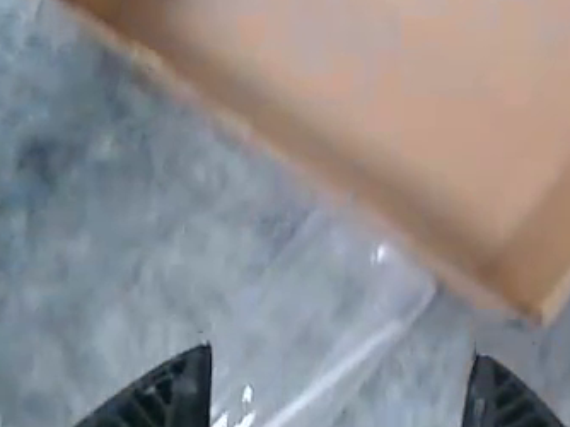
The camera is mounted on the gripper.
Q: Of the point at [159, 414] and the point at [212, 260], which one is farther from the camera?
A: the point at [212, 260]
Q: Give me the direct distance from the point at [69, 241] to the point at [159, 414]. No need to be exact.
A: 14 centimeters
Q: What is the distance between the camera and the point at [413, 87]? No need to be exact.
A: 26 centimeters
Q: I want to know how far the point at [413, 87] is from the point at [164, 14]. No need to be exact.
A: 8 centimeters
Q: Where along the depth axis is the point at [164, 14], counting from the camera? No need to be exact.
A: 25 centimeters
